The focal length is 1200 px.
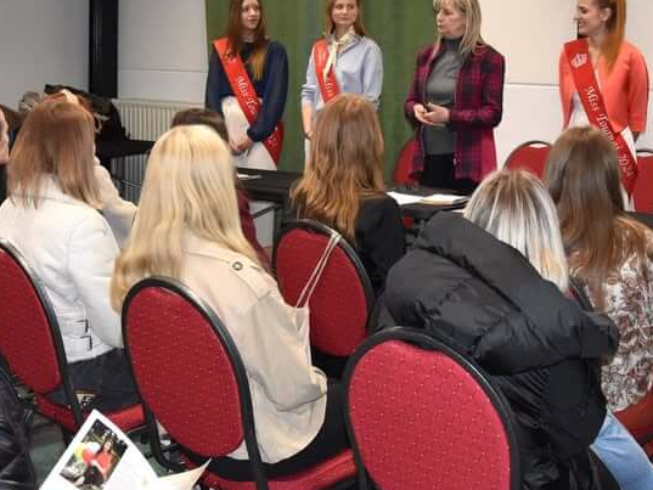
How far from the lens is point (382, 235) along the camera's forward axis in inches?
140

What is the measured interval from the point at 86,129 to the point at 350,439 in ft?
4.40

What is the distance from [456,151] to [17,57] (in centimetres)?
401

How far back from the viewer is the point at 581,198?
291cm

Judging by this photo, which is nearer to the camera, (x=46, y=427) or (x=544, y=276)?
(x=544, y=276)

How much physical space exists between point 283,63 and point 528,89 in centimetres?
132

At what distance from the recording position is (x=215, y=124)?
438 centimetres

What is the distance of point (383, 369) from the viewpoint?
206cm

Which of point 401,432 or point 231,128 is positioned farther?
point 231,128

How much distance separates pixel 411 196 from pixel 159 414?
7.98 ft

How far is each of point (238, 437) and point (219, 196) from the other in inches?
21.0

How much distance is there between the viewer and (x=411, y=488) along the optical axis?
84.4 inches

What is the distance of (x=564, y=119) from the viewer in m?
5.61

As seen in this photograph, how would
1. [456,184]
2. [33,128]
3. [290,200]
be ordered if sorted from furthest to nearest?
1. [456,184]
2. [290,200]
3. [33,128]

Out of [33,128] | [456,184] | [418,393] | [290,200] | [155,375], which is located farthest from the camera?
[456,184]

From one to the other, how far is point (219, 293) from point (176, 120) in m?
1.76

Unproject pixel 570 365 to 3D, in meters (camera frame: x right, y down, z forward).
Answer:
(0.42, 0.21, 2.15)

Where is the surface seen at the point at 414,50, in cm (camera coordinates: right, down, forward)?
(50, -112, 702)

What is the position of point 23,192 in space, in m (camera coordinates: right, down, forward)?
(-0.79, -0.14, 3.11)

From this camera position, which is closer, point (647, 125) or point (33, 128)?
point (33, 128)

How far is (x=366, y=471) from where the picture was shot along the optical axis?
2.22 metres

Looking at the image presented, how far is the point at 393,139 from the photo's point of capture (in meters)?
7.10

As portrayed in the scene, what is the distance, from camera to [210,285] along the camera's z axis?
101 inches
